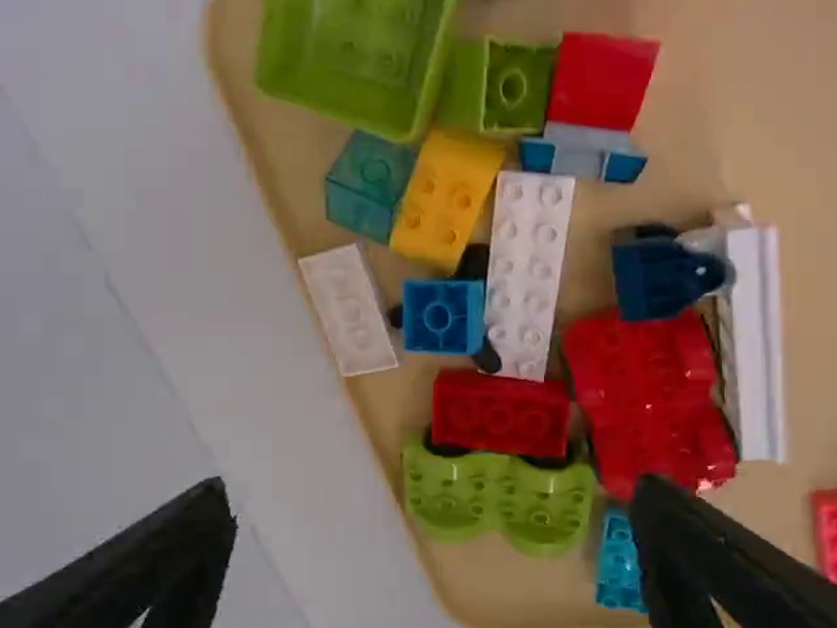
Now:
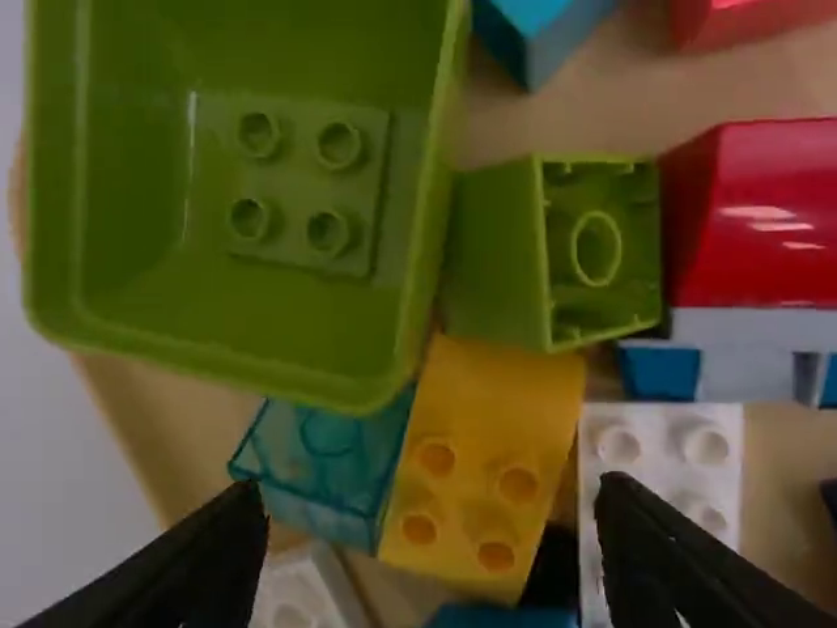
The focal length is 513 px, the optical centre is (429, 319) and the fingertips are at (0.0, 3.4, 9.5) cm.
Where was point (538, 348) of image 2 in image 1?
[477, 131]
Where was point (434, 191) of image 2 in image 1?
[442, 46]
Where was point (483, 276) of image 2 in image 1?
[458, 96]
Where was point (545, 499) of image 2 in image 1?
[475, 209]
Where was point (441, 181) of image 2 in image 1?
[446, 42]
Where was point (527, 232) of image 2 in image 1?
[479, 71]
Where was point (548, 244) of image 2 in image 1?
[487, 78]
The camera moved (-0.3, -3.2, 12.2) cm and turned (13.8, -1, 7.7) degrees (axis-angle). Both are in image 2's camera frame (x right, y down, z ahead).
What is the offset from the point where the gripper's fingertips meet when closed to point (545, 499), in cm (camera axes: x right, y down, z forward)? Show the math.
Match in image 1: (475, 209)
Lens distortion: small
Corrected for the turn = (475, 209) rotated by (-13.8, 1, -7.7) degrees = (476, 328)
Disparity in y = 328 - 499 = -171 px
Pixels from centre = 328 - 319 = 9 px
Depth = (focal length * move down - pixels from centre * move ahead) / disparity = (513 * (-3.2) - 9 * 12.2) / (-171) = (-1641.6 - 109.8) / (-171) = -1751.4 / (-171) = 10.2 cm
Right of the camera = (x - centre x) * depth / focal length = (545 - 429) * 10.2 / 513 = 2.3 cm
Down from the camera = (y - centre y) * depth / focal length = (499 - 319) * 10.2 / 513 = 3.6 cm
From the fingertips = (right, down, depth) - fingertips = (2.3, 3.6, 10.2) - (0.0, 3.4, 9.5) = (2.3, 0.2, 0.7) cm
Between the fingers? maybe
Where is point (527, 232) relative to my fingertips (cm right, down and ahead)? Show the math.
Match in image 1: (479, 71)
Lens distortion: small
Corrected for the turn = (479, 71) rotated by (-13.8, 1, -7.7) degrees = (461, 205)
Disparity in x = 461 - 527 = -66 px
Pixels from centre = 461 - 429 = 32 px
Depth = (focal length * move right - pixels from centre * move ahead) / disparity = (513 * (-0.3) - 32 * 12.2) / (-66) = (-153.9 - 390.4) / (-66) = -544.3 / (-66) = 8.2 cm
Right of the camera = (x - centre x) * depth / focal length = (527 - 429) * 8.2 / 513 = 1.6 cm
Down from the camera = (y - centre y) * depth / focal length = (232 - 319) * 8.2 / 513 = -1.4 cm
From the fingertips = (right, down, depth) - fingertips = (1.6, -1.4, 8.2) - (0.0, 3.4, 9.5) = (1.6, -4.8, -1.3) cm
Between the fingers? no
